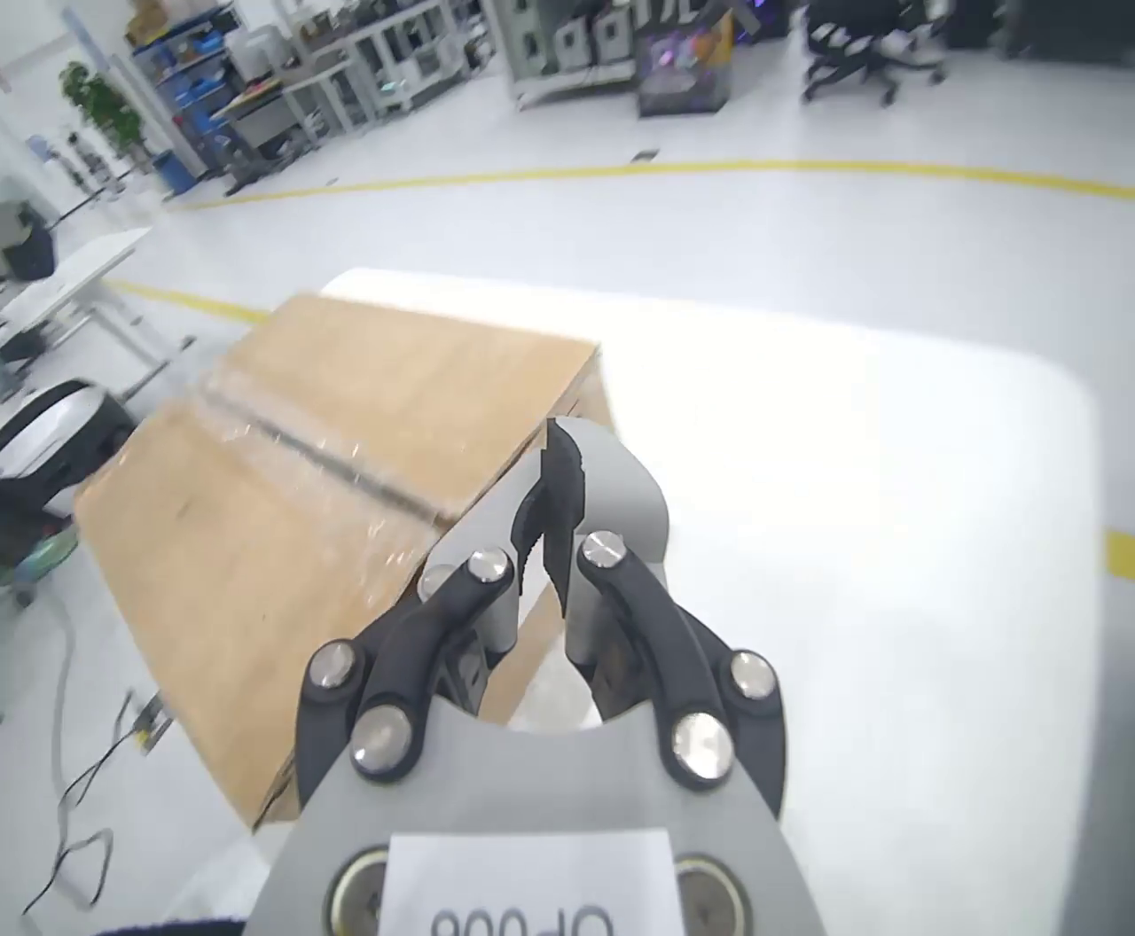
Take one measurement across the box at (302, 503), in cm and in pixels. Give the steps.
True size ≈ 23.4 cm
Edge pixels: (152, 671), (466, 322)
Apparent size = √((466 − 152)² + (671 − 322)²) = 469 px
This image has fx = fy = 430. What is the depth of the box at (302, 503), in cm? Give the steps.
Depth = focal length × true size / apparent size = 430 × 23.4 / 469 = 21.5 cm
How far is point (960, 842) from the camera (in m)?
0.181
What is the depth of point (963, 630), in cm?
23.1
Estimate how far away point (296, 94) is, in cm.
408.8
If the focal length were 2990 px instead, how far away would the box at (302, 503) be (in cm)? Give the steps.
Depth = focal length × true size / apparent size = 2990 × 23.4 / 469 = 149.2 cm
